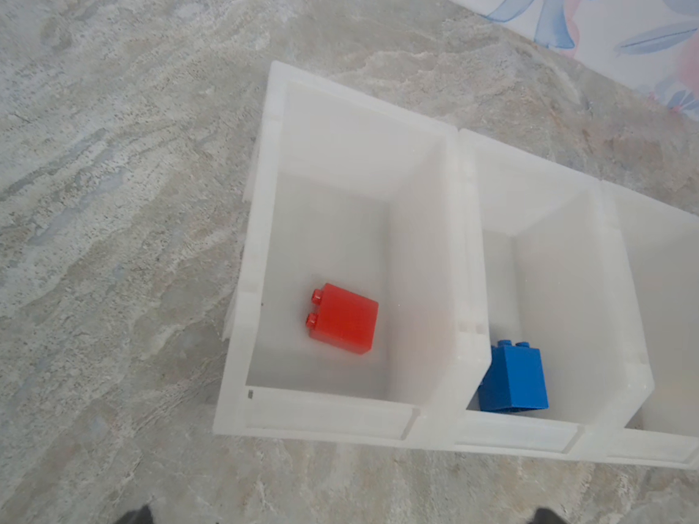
Q: Is pixel (322,294) or pixel (669,492) the nearer one?
A: pixel (322,294)
Q: Looking at this photo, is pixel (349,407) farther from the camera than the red brick near (343,319)? Write 1 for yes and 0 for no.
A: 0
Q: how far away is pixel (569,255) from the camera in this shot
[millimeters] Just the number.
A: 305
Q: Let me know the depth of pixel (171,158). [millimeters] Just the number.
A: 275
Q: what depth is pixel (32,38) at
[millimeters] Just the number.
A: 270
Q: 200 millimeters: is pixel (643,268) farther than that from the camera? Write 1 for yes and 0 for no.
A: 1
